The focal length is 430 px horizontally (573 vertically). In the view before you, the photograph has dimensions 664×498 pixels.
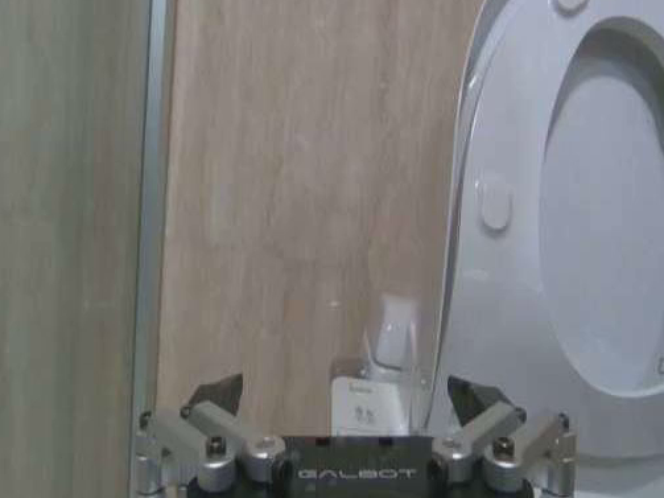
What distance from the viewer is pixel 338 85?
754 mm

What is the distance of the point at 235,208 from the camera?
774mm

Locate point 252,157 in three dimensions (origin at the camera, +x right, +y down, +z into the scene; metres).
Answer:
(-0.143, -0.122, 0.766)

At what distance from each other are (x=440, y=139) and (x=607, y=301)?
0.355m

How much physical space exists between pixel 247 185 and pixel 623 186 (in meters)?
0.564

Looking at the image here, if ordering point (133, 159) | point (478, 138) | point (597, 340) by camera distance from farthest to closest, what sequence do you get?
point (133, 159)
point (597, 340)
point (478, 138)

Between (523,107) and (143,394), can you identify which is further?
(143,394)

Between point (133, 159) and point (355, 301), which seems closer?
point (133, 159)

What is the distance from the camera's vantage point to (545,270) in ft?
1.623

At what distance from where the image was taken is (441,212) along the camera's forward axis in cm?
77.9

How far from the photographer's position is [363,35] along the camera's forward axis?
0.743 meters

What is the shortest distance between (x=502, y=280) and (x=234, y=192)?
499 millimetres

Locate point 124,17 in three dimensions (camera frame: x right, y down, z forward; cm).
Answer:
(-31.1, -25.9, 63.7)

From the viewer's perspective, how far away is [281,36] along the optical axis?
2.431 ft

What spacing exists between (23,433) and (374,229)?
0.559m

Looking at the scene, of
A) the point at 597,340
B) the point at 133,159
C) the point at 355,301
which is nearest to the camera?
the point at 597,340

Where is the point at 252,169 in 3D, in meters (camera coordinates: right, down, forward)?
(-0.143, -0.107, 0.768)

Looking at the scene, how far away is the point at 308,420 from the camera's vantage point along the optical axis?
31.17 inches

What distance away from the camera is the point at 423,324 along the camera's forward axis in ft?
1.964

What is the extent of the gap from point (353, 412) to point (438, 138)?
421 millimetres

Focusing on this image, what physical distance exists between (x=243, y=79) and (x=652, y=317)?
65.1 cm

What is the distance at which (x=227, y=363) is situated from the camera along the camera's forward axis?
2.580 feet

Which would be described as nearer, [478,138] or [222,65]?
[478,138]
